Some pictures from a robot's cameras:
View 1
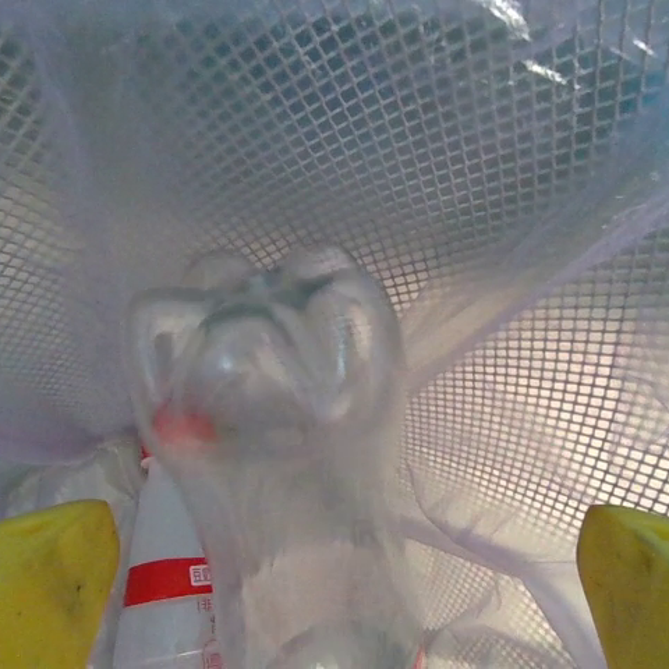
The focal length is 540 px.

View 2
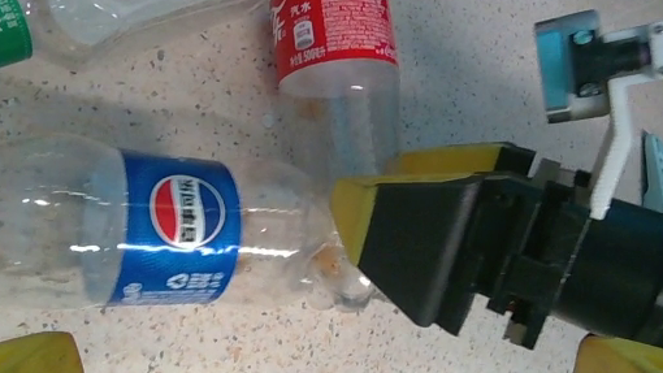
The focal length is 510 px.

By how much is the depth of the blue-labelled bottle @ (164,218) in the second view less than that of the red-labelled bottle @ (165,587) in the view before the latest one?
3.8 centimetres.
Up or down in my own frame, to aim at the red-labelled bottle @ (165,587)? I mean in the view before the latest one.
Down.
